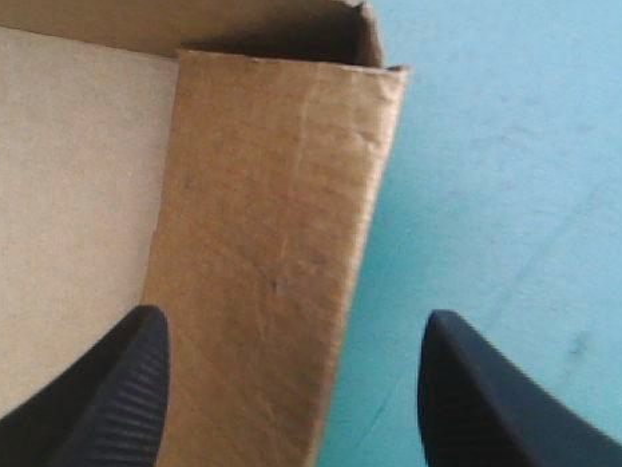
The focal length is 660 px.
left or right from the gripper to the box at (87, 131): Left.
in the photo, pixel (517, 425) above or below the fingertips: Below.
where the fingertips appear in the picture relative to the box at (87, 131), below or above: Below.
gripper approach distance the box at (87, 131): 12 cm.
